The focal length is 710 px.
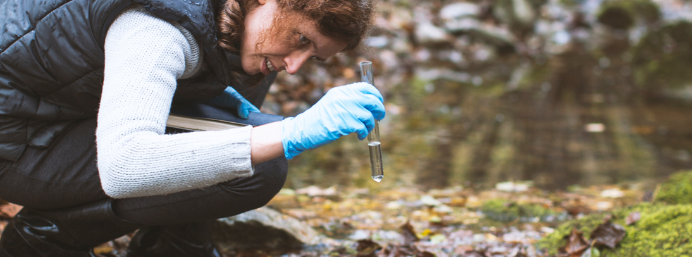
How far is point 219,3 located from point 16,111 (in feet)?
2.14

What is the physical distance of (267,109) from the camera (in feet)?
15.7

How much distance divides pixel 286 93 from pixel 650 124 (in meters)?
2.78

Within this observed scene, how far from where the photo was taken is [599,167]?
163 inches

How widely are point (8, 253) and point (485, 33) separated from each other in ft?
23.7

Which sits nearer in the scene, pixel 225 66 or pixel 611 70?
pixel 225 66

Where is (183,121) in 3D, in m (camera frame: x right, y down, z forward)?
(-0.45, -0.02, 2.02)

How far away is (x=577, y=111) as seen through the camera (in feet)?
18.9

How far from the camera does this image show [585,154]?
442cm

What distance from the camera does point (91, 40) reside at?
5.88 ft

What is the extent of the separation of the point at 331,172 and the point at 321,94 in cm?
163

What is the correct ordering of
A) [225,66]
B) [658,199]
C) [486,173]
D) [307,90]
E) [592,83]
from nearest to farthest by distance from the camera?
[225,66], [658,199], [486,173], [307,90], [592,83]

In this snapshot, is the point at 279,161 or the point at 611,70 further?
the point at 611,70

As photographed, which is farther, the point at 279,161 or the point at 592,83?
the point at 592,83

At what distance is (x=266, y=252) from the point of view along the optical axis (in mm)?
2801

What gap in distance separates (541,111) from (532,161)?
62.4 inches

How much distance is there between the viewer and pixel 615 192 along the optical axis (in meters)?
3.62

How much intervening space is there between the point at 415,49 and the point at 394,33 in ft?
1.02

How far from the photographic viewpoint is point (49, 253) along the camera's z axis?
2227 mm

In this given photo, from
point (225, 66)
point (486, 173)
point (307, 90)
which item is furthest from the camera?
point (307, 90)

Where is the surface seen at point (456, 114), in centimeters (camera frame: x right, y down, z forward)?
(88, -11, 564)

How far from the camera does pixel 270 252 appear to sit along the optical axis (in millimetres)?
2800

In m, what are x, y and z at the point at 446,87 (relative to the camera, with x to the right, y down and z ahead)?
(0.97, -0.39, 6.80)
